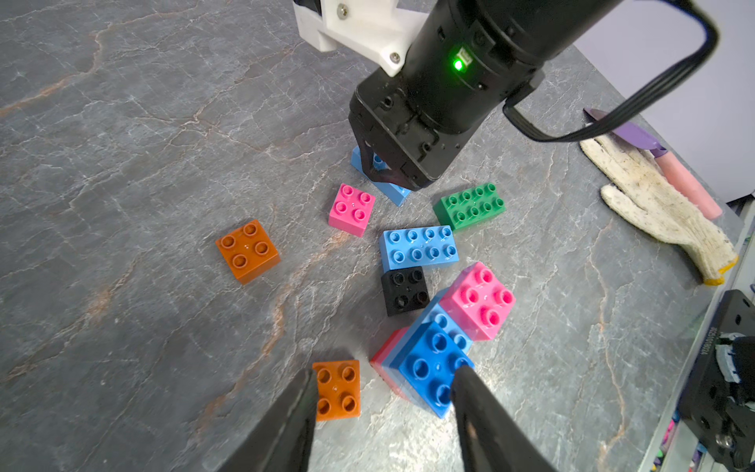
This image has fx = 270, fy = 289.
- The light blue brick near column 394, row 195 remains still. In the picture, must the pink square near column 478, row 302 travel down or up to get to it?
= up
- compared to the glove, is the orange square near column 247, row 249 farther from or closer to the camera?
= closer
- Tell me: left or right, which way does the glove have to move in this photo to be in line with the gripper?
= left
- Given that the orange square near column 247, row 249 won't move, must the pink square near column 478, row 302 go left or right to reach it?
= left
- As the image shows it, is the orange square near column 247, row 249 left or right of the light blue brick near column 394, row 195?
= left
